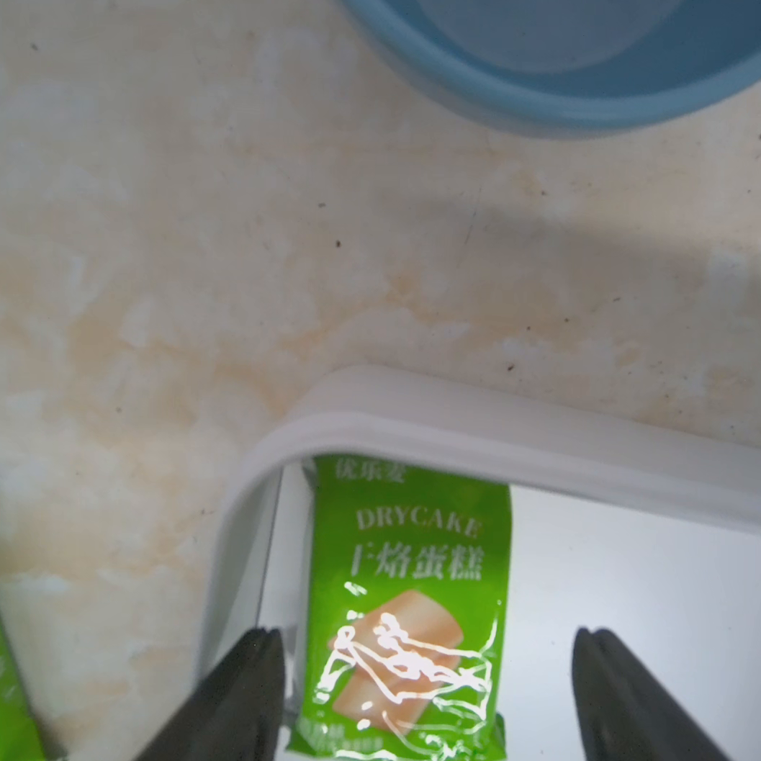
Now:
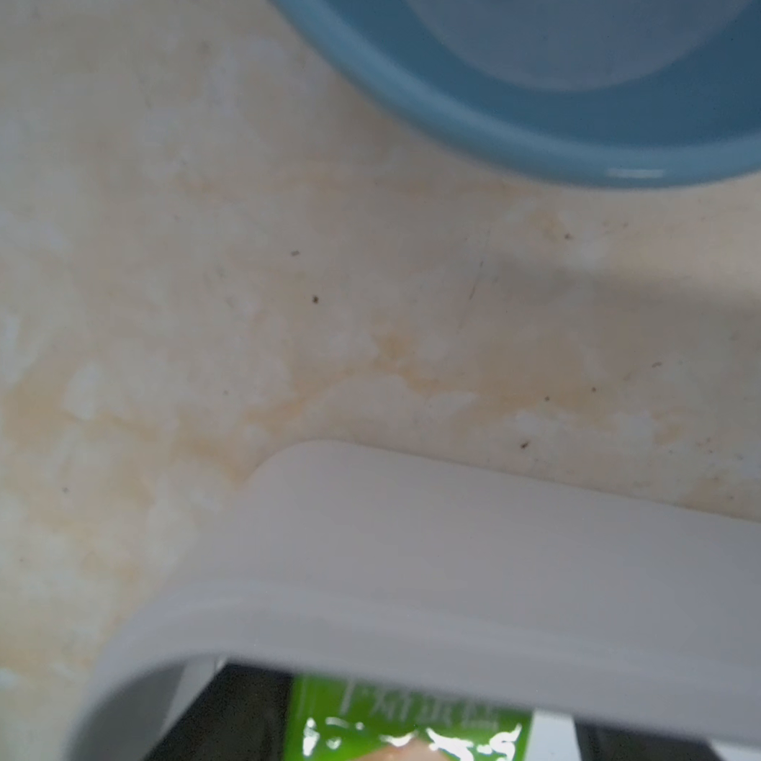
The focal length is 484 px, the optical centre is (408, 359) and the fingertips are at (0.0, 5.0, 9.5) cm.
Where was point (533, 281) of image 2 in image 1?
[516, 229]
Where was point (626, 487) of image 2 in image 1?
[594, 402]
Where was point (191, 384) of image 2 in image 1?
[232, 315]
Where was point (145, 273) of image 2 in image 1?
[195, 220]
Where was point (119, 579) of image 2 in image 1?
[163, 491]
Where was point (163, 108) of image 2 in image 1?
[215, 84]
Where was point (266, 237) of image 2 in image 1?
[298, 191]
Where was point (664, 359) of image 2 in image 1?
[622, 295]
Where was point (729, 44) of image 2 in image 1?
[665, 39]
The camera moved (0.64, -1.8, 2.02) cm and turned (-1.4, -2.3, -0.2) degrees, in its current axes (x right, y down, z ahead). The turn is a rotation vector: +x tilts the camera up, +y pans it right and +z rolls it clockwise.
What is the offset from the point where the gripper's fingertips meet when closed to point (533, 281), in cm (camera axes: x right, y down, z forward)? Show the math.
Same point in image 1: (516, 229)
Lens distortion: small, but non-square pixels can throw off triangulation
Depth ≈ 9.6 cm
Right of the camera = (x - centre x) · depth / focal length = (533 - 408) · 9.6 / 484 = 2.5 cm
Down from the camera = (y - centre y) · depth / focal length = (281 - 359) · 9.6 / 484 = -1.5 cm
Offset = (right, down, depth) - fingertips = (2.5, -1.5, 9.6) - (0.0, 5.0, 9.5) = (2.5, -6.5, 0.1) cm
If I closed now, would that point be between the fingertips? no
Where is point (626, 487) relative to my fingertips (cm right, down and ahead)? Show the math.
Same point in image 1: (594, 402)
Lens distortion: small
Without the rotation = (594, 402) rotated by (1.4, 2.3, 0.2) degrees = (616, 391)
Parallax in y = 391 - 487 = -96 px
Pixels from centre = 391 - 359 = 32 px
Depth = (focal length · move down - pixels from centre · move ahead) / parallax = (484 · (-1.8) - 32 · 2.02) / (-96) = (-871.2 - 64.64) / (-96) = -935.84 / (-96) = 9.7 cm
Right of the camera ≈ 4.4 cm
Down from the camera ≈ 2.4 cm
Offset = (right, down, depth) - fingertips = (4.4, 2.4, 9.7) - (0.0, 5.0, 9.5) = (4.4, -2.6, 0.2) cm
If I closed now, would that point be between the fingertips? no
